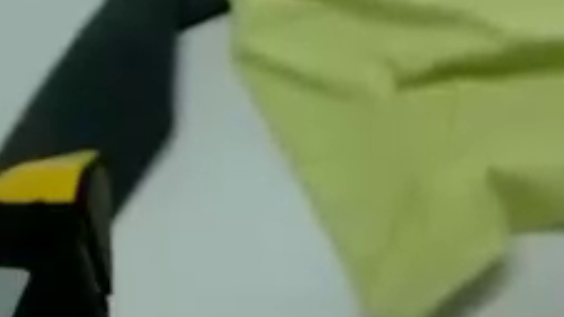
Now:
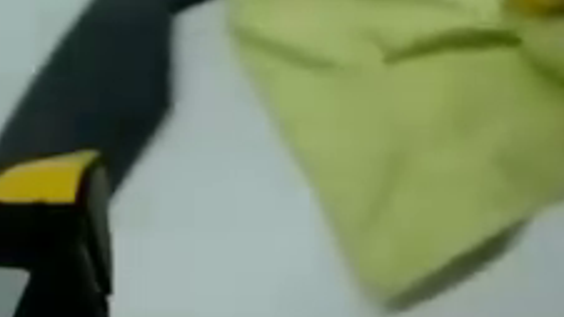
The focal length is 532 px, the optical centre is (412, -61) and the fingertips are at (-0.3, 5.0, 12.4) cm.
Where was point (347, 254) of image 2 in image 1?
[355, 281]
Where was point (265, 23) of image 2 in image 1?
[274, 43]
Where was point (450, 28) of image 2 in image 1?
[466, 49]
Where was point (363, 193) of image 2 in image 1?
[371, 224]
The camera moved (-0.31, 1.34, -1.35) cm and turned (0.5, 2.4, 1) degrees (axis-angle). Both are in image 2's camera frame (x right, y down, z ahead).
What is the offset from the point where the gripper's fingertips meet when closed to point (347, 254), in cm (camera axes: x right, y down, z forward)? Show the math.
Same point in image 1: (355, 281)
Lens distortion: too large to triangulate
Depth by eye ≈ 20.7 cm
Right of the camera ≈ -2.9 cm
Down from the camera ≈ 14.1 cm
Offset = (right, down, depth) − fingertips = (-2.9, 14.1, 20.7) − (-0.3, 5.0, 12.4) = (-2.6, 9.1, 8.3) cm
Between the fingers? no
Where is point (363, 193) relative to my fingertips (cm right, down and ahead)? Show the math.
Same point in image 1: (371, 224)
Lens distortion: too large to triangulate
Depth by eye ≈ 23.2 cm
Right of the camera ≈ -2.4 cm
Down from the camera ≈ 12.1 cm
Offset = (right, down, depth) − fingertips = (-2.4, 12.1, 23.2) − (-0.3, 5.0, 12.4) = (-2.1, 7.1, 10.8) cm
Between the fingers? no
